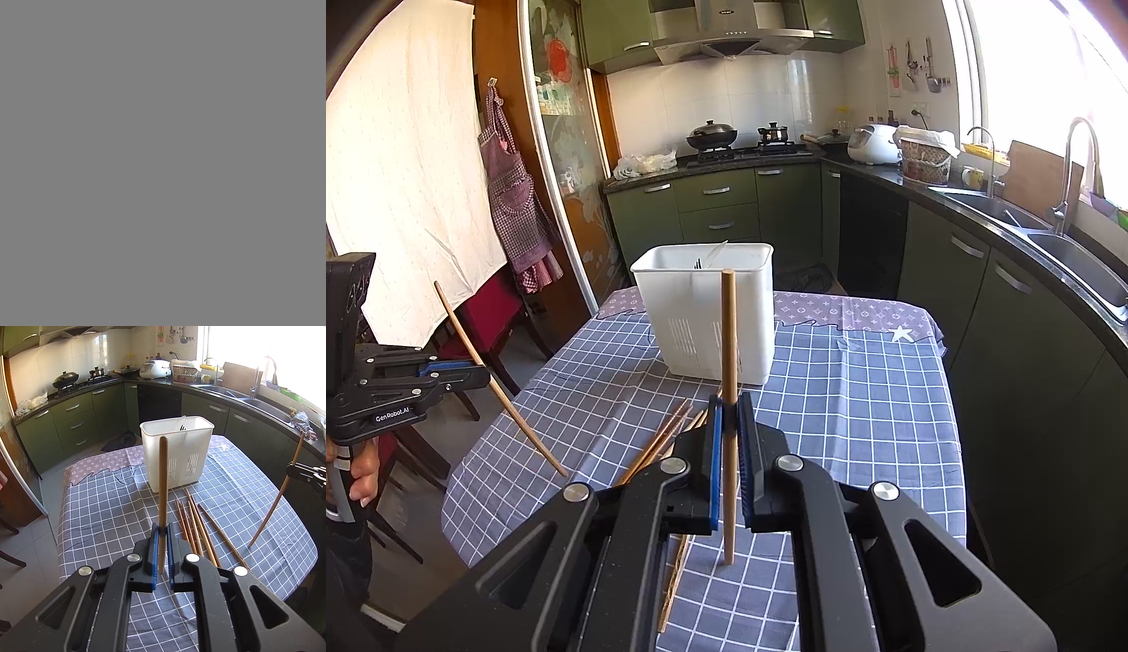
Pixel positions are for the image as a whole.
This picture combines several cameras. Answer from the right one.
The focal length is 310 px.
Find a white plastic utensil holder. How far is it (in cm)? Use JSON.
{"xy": [707, 311], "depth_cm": 31.4}
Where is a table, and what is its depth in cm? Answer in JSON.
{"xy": [853, 401], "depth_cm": 32.6}
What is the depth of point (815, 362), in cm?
38.7
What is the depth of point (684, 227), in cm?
176.2
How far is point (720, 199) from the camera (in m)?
1.674
